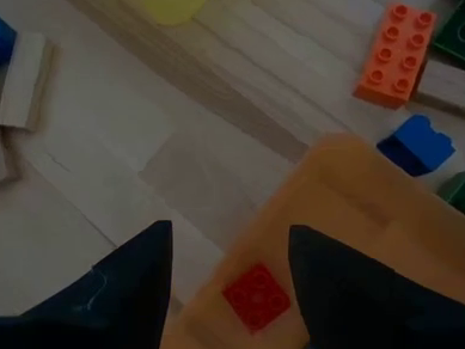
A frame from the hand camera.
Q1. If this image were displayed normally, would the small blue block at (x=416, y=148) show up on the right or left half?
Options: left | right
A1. right

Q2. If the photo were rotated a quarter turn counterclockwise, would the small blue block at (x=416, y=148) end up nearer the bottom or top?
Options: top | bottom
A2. top

